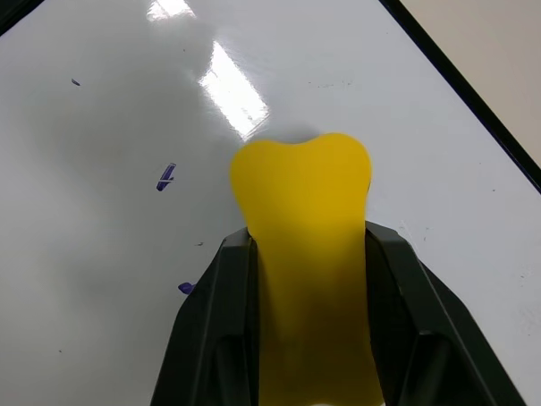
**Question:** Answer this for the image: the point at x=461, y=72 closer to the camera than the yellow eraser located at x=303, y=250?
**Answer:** nope

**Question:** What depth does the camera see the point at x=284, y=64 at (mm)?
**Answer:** Its depth is about 115 mm.

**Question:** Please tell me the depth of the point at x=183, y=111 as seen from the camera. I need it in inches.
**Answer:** 4.5 in or so.

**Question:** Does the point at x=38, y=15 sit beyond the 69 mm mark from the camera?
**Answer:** yep

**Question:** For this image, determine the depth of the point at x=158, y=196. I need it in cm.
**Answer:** Looks like 11.2 cm.

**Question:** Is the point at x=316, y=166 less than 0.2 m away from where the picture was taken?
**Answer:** yep

